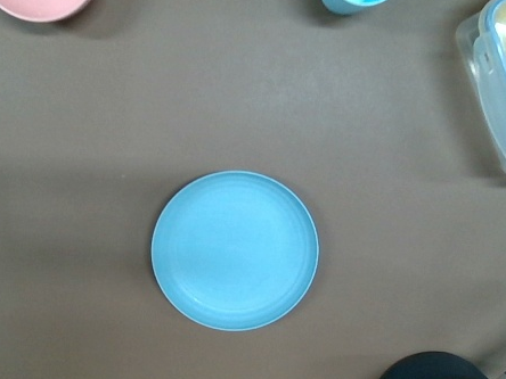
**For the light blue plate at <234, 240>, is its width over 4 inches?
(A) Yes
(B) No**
(A) Yes

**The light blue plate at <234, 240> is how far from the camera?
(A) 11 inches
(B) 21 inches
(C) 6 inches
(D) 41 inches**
(B) 21 inches

